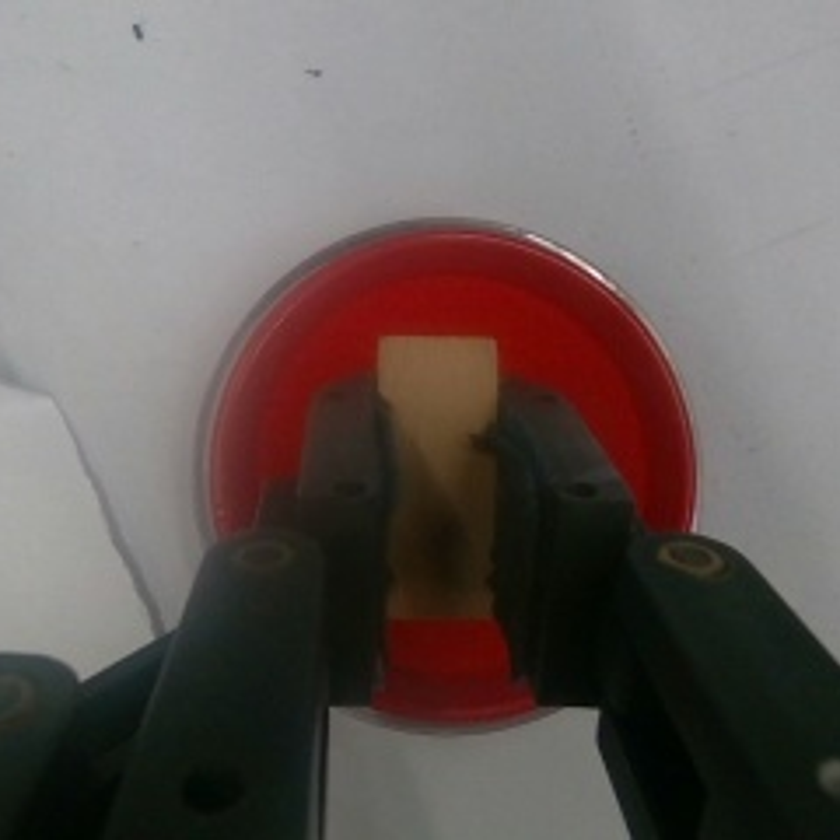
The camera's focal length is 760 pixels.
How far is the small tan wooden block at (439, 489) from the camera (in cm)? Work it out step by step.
Real span: about 3.4 cm
Endpoints: (439, 337), (439, 614)
Span in the image = 614 - 337 = 277 px
Distance from the camera = focal length * real span / span in the image = 760 * 3.4 / 277 = 9.3 cm
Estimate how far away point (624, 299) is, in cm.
12.0
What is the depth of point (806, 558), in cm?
13.7
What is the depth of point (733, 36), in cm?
14.1
